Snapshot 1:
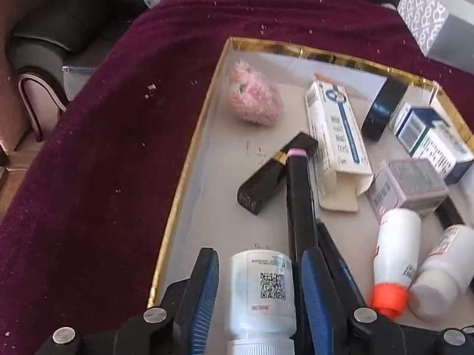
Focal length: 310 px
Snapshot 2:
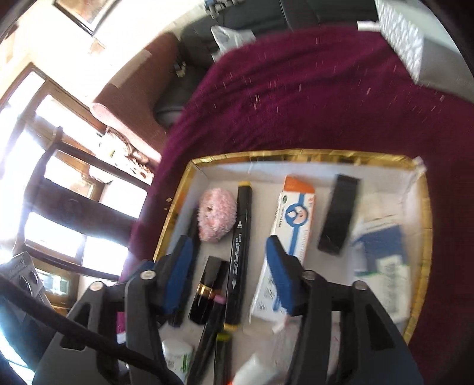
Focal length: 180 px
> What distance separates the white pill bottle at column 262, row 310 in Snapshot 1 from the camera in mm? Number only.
118
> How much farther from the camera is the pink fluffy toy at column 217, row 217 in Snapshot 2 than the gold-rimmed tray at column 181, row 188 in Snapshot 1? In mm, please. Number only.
27
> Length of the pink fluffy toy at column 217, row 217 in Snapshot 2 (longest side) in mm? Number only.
55
